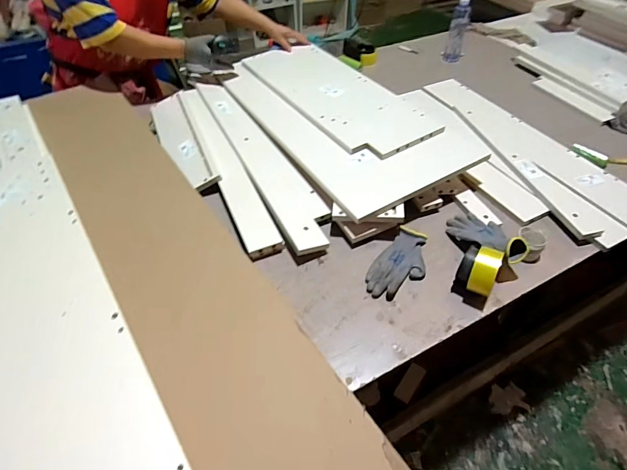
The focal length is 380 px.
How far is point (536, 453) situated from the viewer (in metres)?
1.236

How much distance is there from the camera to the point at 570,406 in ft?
4.376

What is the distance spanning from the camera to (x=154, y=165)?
3.226 feet

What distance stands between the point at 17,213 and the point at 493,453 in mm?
1493

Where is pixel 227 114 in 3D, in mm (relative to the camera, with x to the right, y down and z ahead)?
(-261, -368, 1167)

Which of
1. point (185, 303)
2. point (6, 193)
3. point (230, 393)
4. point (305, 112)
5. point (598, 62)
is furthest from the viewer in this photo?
point (598, 62)

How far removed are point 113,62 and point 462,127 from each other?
1099 mm

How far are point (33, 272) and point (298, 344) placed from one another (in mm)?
479

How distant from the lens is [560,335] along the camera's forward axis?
1439 mm

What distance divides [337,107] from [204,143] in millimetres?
397

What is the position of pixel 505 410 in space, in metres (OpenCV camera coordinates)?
(0.680, 0.622, 1.334)

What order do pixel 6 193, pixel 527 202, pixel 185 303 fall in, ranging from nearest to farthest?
pixel 185 303
pixel 6 193
pixel 527 202

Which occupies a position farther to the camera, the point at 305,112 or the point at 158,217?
the point at 305,112

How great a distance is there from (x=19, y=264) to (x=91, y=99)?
70.7 cm

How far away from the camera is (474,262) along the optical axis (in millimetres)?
744

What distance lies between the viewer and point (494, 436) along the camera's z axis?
1.283 m

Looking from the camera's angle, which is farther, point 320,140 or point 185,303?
point 320,140

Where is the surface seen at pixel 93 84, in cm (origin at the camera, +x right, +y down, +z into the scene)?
(-72.3, -49.3, 126.1)

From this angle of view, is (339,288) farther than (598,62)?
No

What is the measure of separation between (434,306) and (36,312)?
712mm

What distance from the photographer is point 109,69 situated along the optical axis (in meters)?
1.240

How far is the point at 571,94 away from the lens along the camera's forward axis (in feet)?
4.358

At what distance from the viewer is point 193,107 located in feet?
3.937
